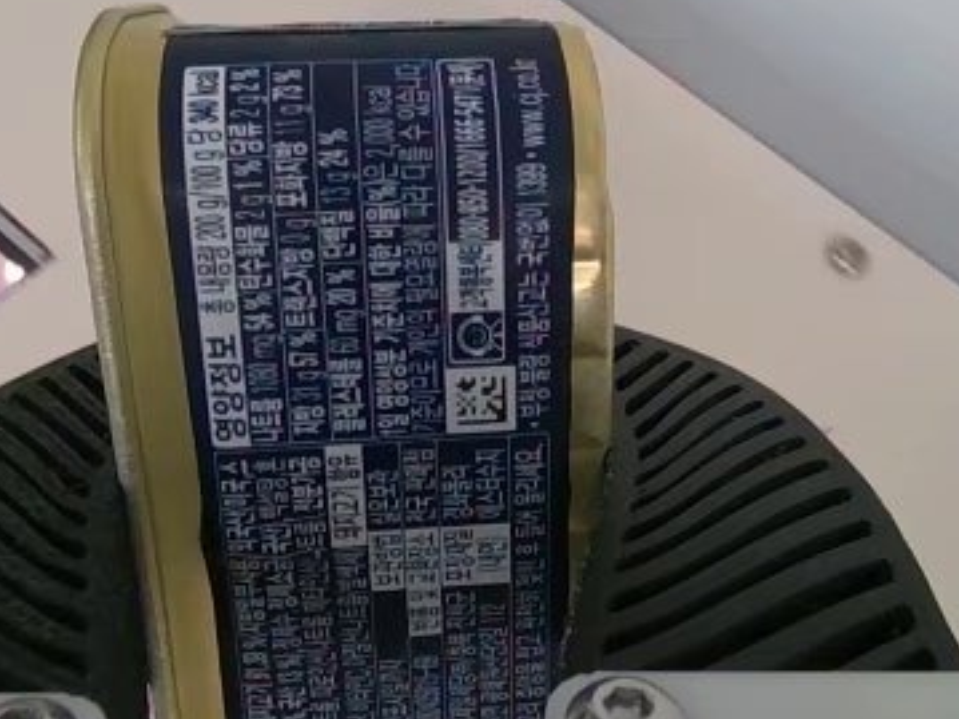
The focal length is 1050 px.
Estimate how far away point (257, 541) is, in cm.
9.8
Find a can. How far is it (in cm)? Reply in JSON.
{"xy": [377, 428], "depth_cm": 9.6}
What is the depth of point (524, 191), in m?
0.09
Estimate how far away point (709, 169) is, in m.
0.37
